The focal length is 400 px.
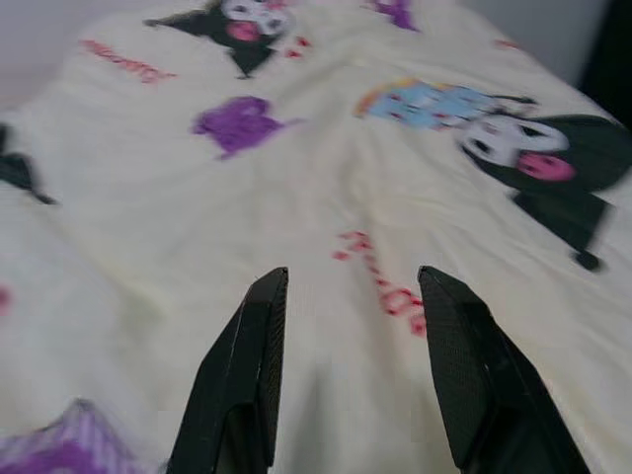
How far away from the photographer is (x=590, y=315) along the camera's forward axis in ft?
0.68

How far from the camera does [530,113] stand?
1.274 feet

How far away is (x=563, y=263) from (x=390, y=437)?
0.16 m

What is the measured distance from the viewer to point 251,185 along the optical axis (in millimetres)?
315

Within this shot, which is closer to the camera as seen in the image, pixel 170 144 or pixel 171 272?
pixel 171 272

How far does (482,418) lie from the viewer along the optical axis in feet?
0.23

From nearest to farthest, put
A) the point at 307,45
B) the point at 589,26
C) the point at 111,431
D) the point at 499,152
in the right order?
the point at 111,431 < the point at 499,152 < the point at 307,45 < the point at 589,26

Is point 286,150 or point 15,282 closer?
point 15,282

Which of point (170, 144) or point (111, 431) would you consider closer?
point (111, 431)

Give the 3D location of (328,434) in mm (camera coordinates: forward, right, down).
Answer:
(156, 5, 79)

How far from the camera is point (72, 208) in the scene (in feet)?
0.93

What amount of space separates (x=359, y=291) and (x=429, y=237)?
0.225 feet

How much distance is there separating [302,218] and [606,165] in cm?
23.7

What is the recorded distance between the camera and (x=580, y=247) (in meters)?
0.25

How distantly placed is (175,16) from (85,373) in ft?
1.94

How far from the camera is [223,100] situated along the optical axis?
45.3 centimetres

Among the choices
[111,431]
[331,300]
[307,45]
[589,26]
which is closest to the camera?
[111,431]

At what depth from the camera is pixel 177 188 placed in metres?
0.31

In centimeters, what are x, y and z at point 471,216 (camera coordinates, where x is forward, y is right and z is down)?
(27.4, 10.6, -1.0)

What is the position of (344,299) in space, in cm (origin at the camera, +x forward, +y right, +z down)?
(21.5, 1.5, 3.6)

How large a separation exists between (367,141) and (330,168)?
5.5 centimetres

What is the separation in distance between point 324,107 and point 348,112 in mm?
29

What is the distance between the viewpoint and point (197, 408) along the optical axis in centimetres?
6.6
